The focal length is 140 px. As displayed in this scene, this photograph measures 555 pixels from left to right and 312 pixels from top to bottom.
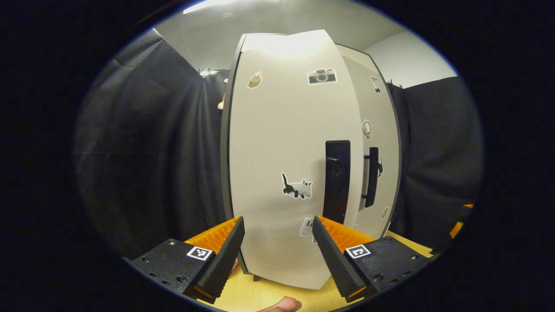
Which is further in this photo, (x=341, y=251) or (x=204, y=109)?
(x=204, y=109)

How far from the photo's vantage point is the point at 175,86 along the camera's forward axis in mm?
376

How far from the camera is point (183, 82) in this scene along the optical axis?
0.423 metres

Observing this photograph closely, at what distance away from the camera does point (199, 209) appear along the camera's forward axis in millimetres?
557

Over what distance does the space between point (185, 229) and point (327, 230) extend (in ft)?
2.042

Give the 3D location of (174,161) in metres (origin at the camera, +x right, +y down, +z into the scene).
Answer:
(-0.410, 0.018, 0.448)

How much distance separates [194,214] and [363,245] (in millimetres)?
688

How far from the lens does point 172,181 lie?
419mm

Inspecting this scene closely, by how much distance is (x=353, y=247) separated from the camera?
0.214ft

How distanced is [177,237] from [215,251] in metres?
0.542

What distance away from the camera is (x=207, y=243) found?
80 mm

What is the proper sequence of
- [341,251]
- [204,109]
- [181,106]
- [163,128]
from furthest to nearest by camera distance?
[204,109] → [181,106] → [163,128] → [341,251]

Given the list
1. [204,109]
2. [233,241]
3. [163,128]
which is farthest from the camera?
[204,109]

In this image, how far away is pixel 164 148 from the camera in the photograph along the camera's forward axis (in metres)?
0.378

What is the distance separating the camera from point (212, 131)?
1.904 feet

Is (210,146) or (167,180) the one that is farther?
(210,146)

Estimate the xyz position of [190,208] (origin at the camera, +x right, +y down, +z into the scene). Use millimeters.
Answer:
(-399, 270, 513)

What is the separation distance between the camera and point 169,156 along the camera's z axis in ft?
1.347

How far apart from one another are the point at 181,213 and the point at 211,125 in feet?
1.566

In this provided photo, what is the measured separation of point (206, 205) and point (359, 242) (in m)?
0.661

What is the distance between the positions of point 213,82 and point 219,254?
793 millimetres

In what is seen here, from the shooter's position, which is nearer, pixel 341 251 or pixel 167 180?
pixel 341 251

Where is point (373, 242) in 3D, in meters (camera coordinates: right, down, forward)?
(0.070, 0.070, 0.062)
